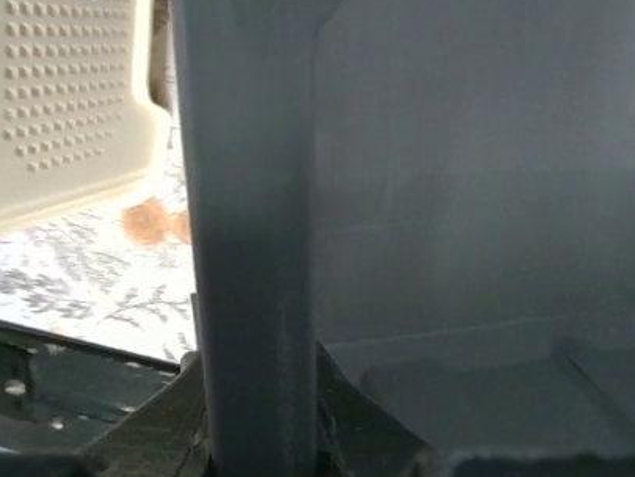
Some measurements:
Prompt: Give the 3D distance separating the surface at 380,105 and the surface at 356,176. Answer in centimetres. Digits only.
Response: 2.4

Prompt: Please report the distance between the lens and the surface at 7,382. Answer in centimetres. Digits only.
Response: 58.3

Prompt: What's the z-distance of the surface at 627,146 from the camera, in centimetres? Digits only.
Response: 24.1

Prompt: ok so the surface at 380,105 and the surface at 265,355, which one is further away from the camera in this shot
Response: surface at 380,105

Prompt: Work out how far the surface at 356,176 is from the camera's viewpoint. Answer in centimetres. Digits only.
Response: 22.4

